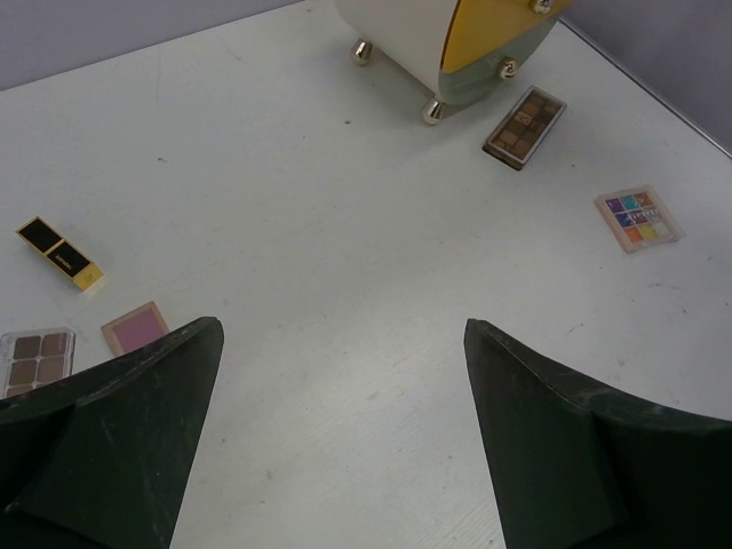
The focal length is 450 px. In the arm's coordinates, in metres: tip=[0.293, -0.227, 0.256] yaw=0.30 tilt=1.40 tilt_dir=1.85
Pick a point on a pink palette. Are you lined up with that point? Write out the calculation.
Pink palette: at (141, 326)
Going straight down, the gripper lands at: (316, 447)
Error right in the picture: about -0.154 m
Error up in the picture: about 0.092 m
Picture right, in the arm's axes = (cos(yaw), sin(yaw)) = (cos(0.30), sin(0.30)) = (0.955, 0.296)
Picture up, in the arm's axes = (-sin(yaw), cos(yaw)) = (-0.296, 0.955)
Move = error right * picture right + error up * picture up = -0.154 * (0.955, 0.296) + 0.092 * (-0.296, 0.955) = (-0.174, 0.042) m
Goal = tip + move = (0.293, -0.227) + (-0.174, 0.042) = (0.119, -0.185) m
Length of the move = sqrt((-0.174)^2 + 0.042^2) = 0.179 m
Lined up (within 0.02 m)? 0.179 >= 0.02, so no
